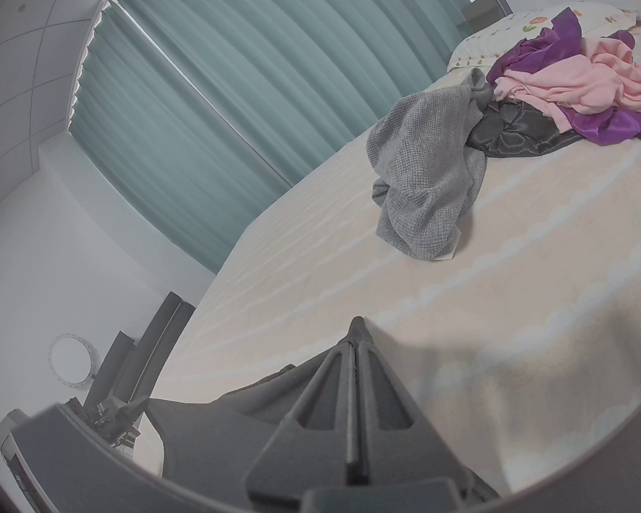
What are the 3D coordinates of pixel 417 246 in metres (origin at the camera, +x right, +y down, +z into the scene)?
(0.089, -0.008, 0.185)

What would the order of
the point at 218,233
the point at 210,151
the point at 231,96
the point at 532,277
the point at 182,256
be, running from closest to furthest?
the point at 532,277
the point at 231,96
the point at 210,151
the point at 218,233
the point at 182,256

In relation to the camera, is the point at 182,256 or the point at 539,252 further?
the point at 182,256

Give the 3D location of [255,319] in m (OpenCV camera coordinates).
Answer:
(-0.130, 0.126, 0.423)

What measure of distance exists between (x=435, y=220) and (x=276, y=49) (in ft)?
4.998

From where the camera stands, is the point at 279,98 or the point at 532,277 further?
the point at 279,98

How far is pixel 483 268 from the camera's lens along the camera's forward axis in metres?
0.155

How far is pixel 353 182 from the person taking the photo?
0.531m

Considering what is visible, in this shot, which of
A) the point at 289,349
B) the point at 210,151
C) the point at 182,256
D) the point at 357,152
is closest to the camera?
the point at 289,349

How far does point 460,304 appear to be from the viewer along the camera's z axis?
15.5 cm

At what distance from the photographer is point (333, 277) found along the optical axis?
31.9 centimetres

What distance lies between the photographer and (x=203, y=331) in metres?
0.654

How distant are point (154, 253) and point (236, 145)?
5.151 feet

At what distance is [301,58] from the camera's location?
39.52 inches

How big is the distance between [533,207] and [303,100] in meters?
1.444

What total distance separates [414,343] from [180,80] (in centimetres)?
203.0

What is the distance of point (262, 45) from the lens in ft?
3.173

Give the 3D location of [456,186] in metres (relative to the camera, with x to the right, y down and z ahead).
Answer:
(0.140, -0.071, 0.187)

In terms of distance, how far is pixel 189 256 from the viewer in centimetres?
248.9

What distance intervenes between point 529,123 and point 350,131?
4.230 ft

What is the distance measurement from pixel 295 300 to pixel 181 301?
230.4 cm

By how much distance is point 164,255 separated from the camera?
2.182 metres

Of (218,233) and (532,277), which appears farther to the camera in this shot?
(218,233)
